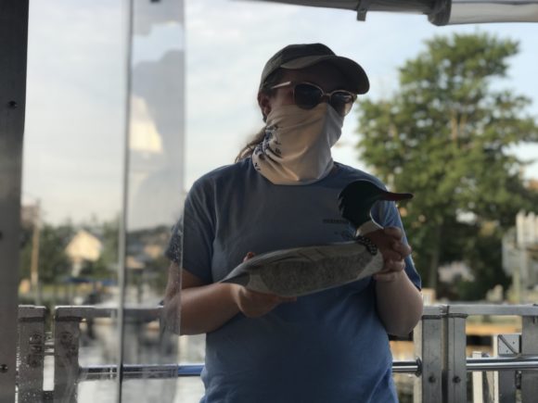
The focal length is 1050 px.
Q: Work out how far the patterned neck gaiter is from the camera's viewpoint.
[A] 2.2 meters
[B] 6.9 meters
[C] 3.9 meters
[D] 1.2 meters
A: [A] 2.2 meters
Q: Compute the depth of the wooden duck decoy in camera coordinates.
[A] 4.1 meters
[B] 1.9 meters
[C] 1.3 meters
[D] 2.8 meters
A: [B] 1.9 meters
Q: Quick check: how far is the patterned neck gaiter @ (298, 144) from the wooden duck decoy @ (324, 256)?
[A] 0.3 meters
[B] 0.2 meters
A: [A] 0.3 meters
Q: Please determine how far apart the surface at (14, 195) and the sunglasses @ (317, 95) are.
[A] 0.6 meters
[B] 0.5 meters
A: [A] 0.6 meters
